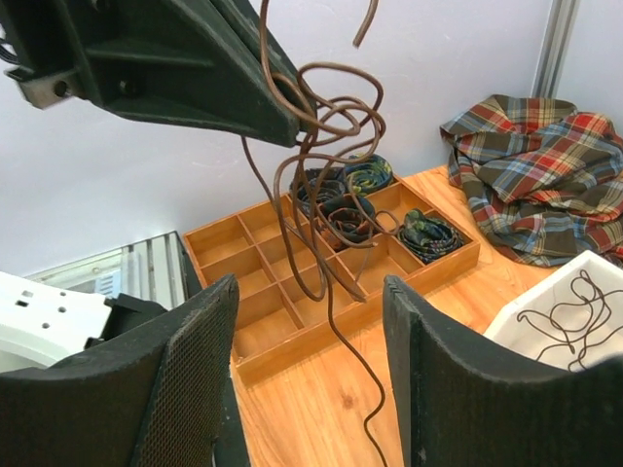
Camera distance of the spot at 136,131 (centimetres)?
Answer:
Around 60.0 cm.
Camera distance of the spot at 509,170 (centimetres)?
Answer:
Around 64.0 cm.
Camera distance of the spot at 551,40 (centimetres)?
Answer:
Around 71.2 cm.
Camera distance of the spot at 227,395 (centimetres)?
Answer:
Around 50.1 cm.
Camera distance of the spot at 568,255 (centimetres)?
Answer:
Around 54.5 cm.
Camera distance of the spot at 525,124 (centimetres)?
Answer:
Around 72.4 cm.
If I'm looking through this camera, how far away is the spot at 57,67 (centimetres)?
Answer:
Around 15.9 cm.
